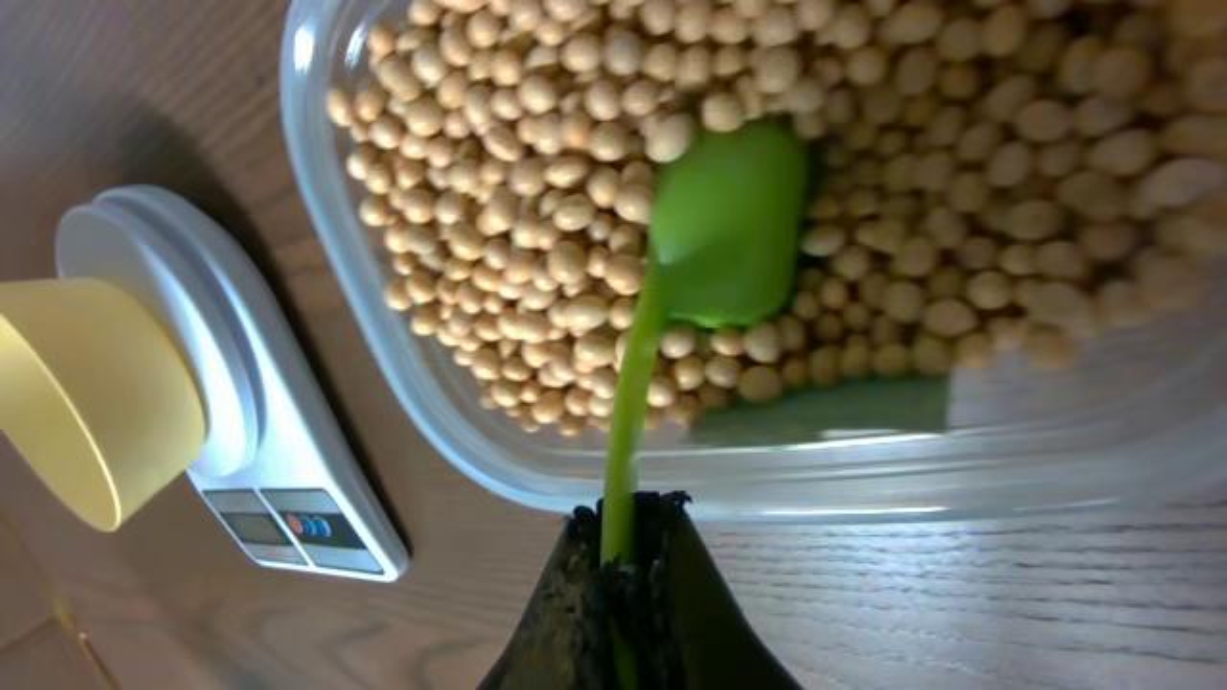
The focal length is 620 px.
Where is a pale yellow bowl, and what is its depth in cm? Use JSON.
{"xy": [100, 401], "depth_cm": 23.8}
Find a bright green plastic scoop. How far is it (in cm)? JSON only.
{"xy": [731, 188], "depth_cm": 10.4}
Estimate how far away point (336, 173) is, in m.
0.131
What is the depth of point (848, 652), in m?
0.201
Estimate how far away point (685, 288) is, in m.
0.111
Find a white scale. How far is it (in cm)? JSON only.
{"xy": [278, 480], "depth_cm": 31.0}
